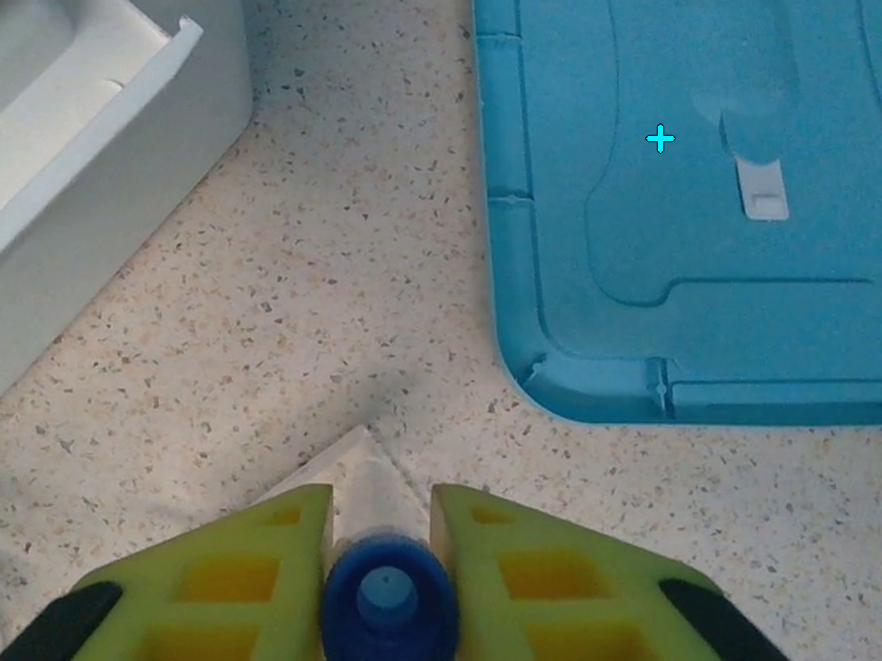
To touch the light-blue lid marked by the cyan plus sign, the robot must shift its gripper 12.1 centimetres to the right, 1.1 centimetres up and 20.1 centimetres forward.
